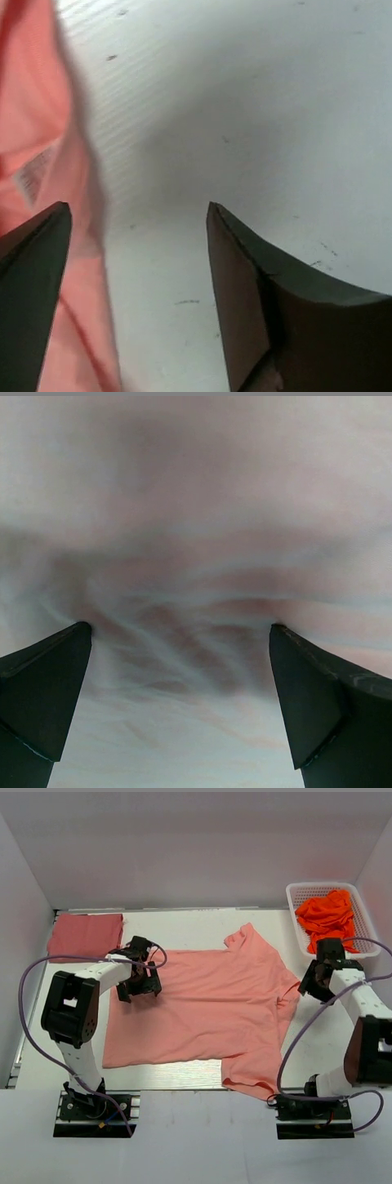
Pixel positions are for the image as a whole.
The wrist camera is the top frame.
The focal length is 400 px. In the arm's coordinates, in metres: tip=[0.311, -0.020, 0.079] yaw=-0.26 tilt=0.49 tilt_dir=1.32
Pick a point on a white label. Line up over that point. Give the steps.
White label: at (38, 172)
Spot straight below the gripper: (144, 145)
Offset right in the picture ~ -0.060 m
Offset up in the picture ~ -0.016 m
Picture right, in the arm's axes = (cos(yaw), sin(yaw)) = (cos(-0.26), sin(-0.26)) = (0.966, -0.257)
Picture up, in the arm's axes = (-sin(yaw), cos(yaw)) = (0.257, 0.966)
Move = offset right * picture right + offset up * picture up = -0.060 * (0.966, -0.257) + (-0.016) * (0.257, 0.966) = (-0.062, 0.000) m
Target = tip + move = (0.311, -0.020) + (-0.062, 0.000) = (0.249, -0.020) m
Length of the move = sqrt((-0.062)**2 + 0.000**2) = 0.062 m
Lined up before the move (within 0.02 m)? 0.062 >= 0.02, so no
